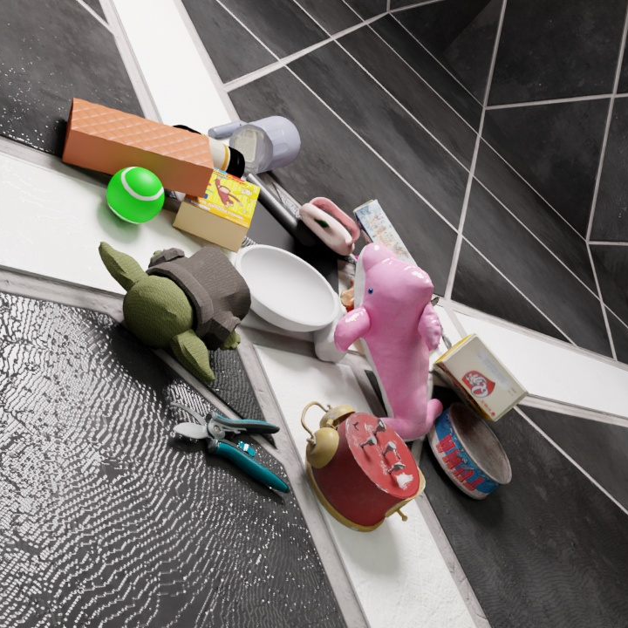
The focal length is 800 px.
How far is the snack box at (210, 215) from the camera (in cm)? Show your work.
Edges: (181, 196), (251, 223)
Real size ≈ 9.8 cm
Size in the image = √((251 − 181)² + (223 − 196)²) = 75 px
Depth = focal length × real size ÷ size in the image = 800 × 9.8 ÷ 75 = 104.5 cm
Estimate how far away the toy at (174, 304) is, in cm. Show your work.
Edges: (101, 242), (211, 382)
Real size ≈ 18.8 cm
Size in the image = √((211 − 101)² + (382 − 242)²) = 178 px
Depth = focal length × real size ÷ size in the image = 800 × 18.8 ÷ 178 = 84.5 cm
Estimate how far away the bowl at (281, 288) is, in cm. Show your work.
Edges: (235, 253), (329, 324)
Real size ≈ 15.2 cm
Size in the image = √((329 − 235)² + (324 − 253)²) = 118 px
Depth = focal length × real size ÷ size in the image = 800 × 15.2 ÷ 118 = 103.1 cm
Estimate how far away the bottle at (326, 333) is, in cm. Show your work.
Edges: (337, 304), (336, 362)
Real size ≈ 7.9 cm
Size in the image = √((337 − 336)² + (362 − 304)²) = 58 px
Depth = focal length × real size ÷ size in the image = 800 × 7.9 ÷ 58 = 109.0 cm
